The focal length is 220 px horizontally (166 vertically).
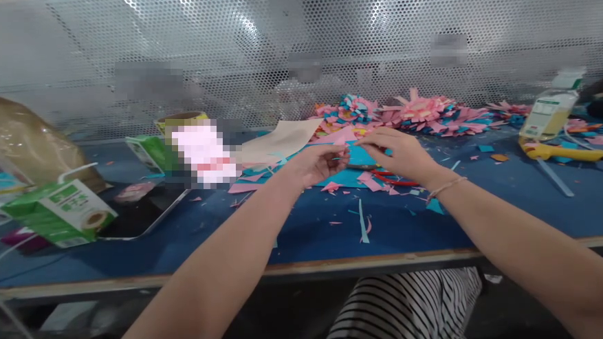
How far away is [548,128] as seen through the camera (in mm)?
415

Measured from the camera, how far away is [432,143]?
499 millimetres

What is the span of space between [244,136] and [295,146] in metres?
0.237

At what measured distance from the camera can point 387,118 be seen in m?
0.652

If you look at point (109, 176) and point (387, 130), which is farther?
point (109, 176)

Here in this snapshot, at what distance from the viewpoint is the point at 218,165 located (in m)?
0.476

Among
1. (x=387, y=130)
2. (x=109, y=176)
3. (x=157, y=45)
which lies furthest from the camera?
(x=157, y=45)

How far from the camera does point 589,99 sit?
22.71 inches

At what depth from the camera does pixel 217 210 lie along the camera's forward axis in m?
0.407

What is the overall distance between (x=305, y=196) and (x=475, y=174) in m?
0.312

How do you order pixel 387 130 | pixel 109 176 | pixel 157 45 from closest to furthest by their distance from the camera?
pixel 387 130, pixel 109 176, pixel 157 45

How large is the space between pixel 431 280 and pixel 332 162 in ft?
1.125

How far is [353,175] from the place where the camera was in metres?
0.417

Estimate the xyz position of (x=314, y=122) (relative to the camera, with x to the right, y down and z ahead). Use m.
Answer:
(0.038, -0.180, 0.628)

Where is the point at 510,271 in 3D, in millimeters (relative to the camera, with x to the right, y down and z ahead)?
(218, 141, 219)

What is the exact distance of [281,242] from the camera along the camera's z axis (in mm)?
312

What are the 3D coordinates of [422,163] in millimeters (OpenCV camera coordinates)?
(156, -10, 268)

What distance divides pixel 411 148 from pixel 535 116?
1.396ft

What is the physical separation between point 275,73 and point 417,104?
90.7 centimetres

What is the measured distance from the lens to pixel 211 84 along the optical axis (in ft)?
3.824

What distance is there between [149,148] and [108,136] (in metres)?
0.469
